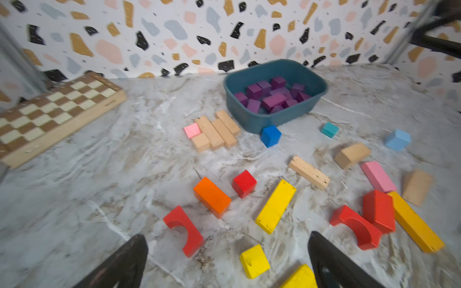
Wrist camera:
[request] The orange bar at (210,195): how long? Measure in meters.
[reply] 0.058
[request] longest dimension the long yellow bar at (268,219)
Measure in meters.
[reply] 0.088
